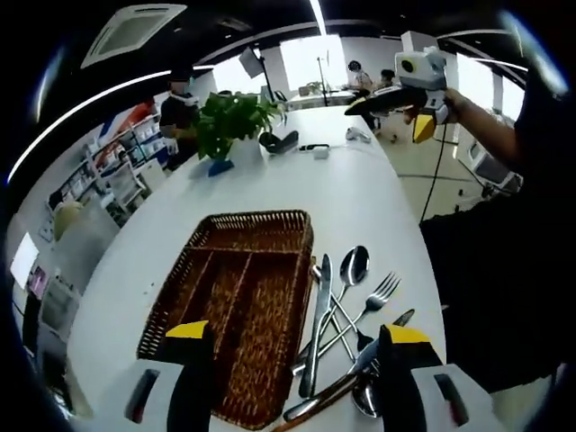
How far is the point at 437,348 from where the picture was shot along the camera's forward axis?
0.558 feet

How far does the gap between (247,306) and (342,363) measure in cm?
16.2

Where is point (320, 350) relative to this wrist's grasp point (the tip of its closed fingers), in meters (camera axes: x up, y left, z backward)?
(-0.104, -0.032, -0.092)

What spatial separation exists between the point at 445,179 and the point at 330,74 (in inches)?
131.37

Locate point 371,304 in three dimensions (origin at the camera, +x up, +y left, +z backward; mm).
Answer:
(-101, -104, -244)

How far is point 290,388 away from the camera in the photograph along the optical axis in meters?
0.184

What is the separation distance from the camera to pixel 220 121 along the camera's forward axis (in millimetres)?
511

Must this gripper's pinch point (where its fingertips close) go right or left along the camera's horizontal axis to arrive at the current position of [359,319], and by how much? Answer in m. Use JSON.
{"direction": "right", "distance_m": 0.087}

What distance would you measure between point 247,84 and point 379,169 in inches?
188.49

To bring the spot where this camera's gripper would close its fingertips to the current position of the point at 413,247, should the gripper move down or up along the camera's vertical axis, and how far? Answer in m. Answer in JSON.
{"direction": "up", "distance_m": 0.025}

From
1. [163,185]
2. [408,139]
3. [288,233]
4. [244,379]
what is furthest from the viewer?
[408,139]

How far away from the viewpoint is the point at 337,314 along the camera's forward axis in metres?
0.248

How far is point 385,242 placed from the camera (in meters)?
0.318

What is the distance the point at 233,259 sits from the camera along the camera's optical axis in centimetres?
31.9

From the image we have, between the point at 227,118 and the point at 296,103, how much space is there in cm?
272.2

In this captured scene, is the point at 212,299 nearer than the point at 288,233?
Yes

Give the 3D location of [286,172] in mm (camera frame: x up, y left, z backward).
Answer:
(193, 38, -575)

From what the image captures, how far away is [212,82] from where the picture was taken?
3.597 meters

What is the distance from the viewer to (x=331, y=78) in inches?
120.34

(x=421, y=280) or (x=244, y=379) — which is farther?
(x=421, y=280)

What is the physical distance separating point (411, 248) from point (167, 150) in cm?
549.5

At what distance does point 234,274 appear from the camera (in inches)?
12.63

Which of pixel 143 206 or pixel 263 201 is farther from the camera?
pixel 143 206

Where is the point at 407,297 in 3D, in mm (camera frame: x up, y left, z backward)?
(-95, -161, -238)

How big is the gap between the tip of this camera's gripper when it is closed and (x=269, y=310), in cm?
16.0

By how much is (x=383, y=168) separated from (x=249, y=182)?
1.368 ft

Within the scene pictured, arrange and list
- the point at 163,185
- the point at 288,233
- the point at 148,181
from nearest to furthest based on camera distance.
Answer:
the point at 288,233, the point at 163,185, the point at 148,181
